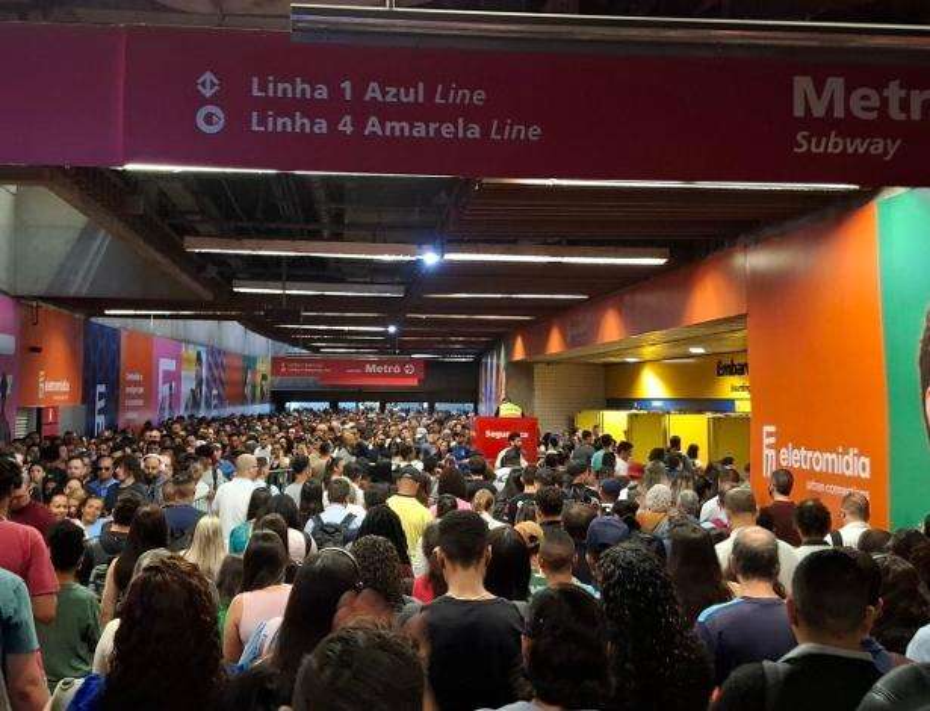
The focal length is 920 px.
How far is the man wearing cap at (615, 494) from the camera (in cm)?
793.0
